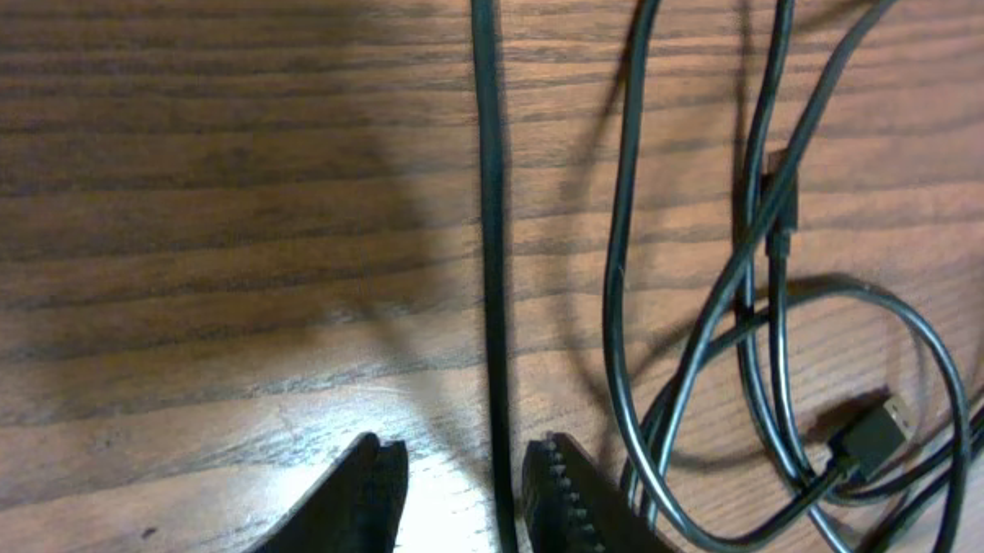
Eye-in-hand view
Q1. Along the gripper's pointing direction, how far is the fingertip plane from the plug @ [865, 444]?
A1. ~0.065 m

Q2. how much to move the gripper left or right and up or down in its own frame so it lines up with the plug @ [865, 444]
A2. 0.137 m to the right, 0.058 m down

